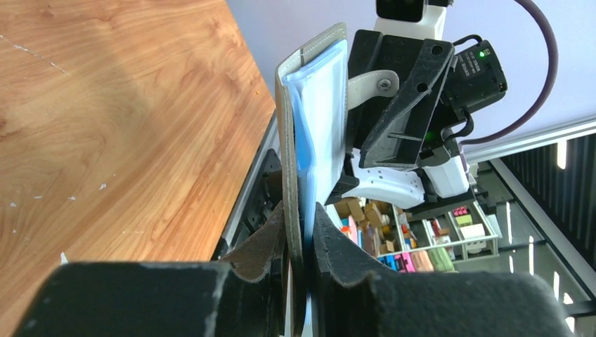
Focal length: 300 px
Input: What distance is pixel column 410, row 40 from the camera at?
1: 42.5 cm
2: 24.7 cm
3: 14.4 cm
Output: 2
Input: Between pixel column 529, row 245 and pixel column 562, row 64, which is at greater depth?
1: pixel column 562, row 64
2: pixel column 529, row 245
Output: 2
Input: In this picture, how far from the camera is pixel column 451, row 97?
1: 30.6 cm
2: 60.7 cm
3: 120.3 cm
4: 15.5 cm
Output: 1
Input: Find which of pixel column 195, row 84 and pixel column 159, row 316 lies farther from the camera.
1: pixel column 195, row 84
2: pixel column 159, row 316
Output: 1
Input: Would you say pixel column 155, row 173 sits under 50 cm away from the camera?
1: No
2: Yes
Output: 2
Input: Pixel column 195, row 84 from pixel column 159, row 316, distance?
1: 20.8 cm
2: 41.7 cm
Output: 2
